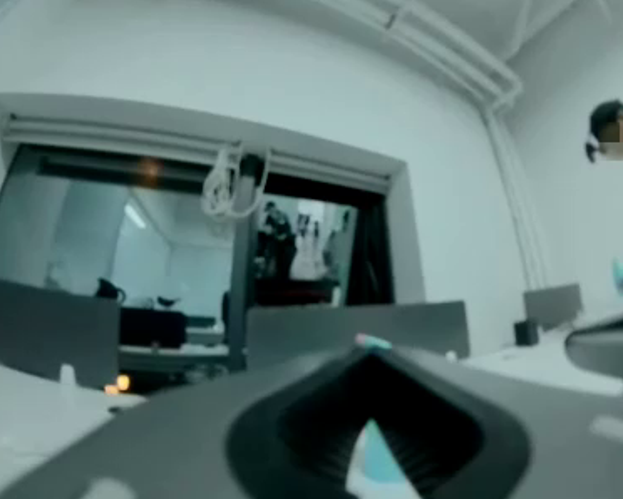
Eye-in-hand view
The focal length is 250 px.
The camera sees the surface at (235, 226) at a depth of 113cm.
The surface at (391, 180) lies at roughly 138cm from the camera.
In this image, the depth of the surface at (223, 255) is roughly 133cm.
